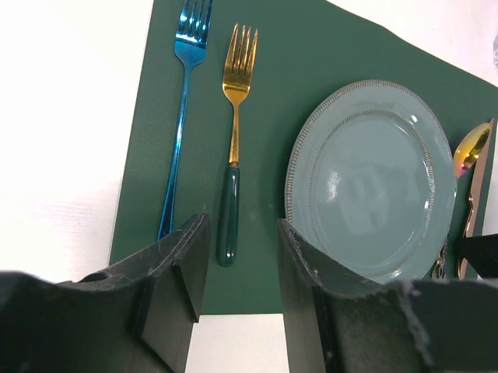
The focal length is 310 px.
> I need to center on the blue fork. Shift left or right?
Left
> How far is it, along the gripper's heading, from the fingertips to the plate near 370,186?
11.7cm
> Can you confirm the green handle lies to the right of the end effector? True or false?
False
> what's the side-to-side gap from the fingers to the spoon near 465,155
25.5cm right
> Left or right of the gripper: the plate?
Right
